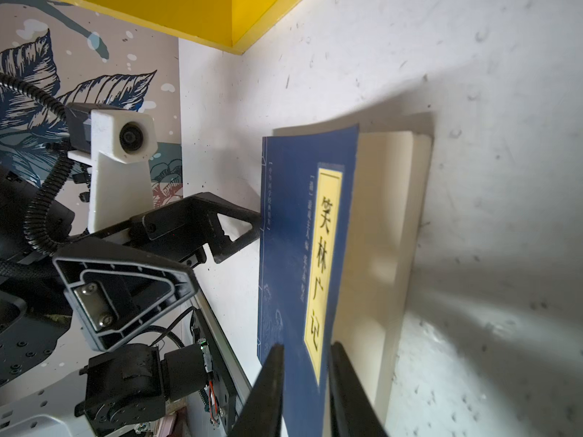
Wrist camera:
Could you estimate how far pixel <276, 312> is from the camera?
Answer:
~7.2 in
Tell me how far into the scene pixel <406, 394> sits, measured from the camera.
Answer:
~4.4 in
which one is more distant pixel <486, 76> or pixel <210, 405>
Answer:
Pixel <210, 405>
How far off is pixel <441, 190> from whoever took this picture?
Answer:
~3.5 in
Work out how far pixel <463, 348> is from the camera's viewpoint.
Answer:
~3.5 in
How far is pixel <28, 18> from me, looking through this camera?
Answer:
~17.7 in
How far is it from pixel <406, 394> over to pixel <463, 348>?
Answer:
~1.5 in
